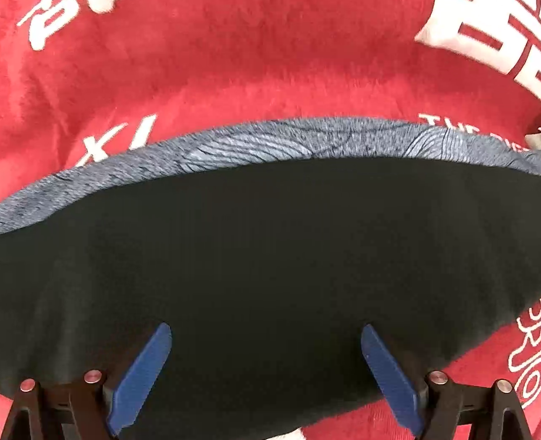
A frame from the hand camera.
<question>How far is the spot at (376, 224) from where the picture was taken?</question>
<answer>14.7 cm or so.</answer>
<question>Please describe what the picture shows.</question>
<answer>The picture shows a black cloth item with a grey band along its upper edge lying on red fabric, with parts of a gripper visible at the bottom.</answer>
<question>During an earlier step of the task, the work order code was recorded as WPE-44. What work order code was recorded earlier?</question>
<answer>The recorded work order code was WPE-44.</answer>
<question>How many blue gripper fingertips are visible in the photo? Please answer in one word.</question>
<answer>Two</answer>
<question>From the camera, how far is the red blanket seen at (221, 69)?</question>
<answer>Somewhere near 20.8 cm.</answer>
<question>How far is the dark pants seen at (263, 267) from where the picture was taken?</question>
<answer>The depth is 13.6 cm.</answer>
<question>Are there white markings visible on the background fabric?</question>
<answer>Yes, there are.</answer>
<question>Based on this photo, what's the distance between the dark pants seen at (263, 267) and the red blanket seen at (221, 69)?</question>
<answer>Approximately 18.5 cm.</answer>
